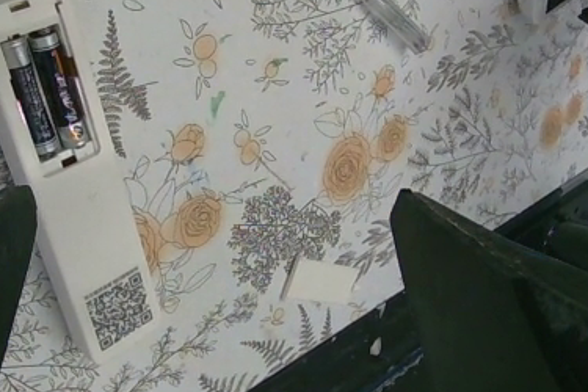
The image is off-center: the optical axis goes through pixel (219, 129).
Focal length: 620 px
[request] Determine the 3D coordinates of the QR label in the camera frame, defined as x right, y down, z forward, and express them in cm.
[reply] (-4.1, 7.2, 24.9)
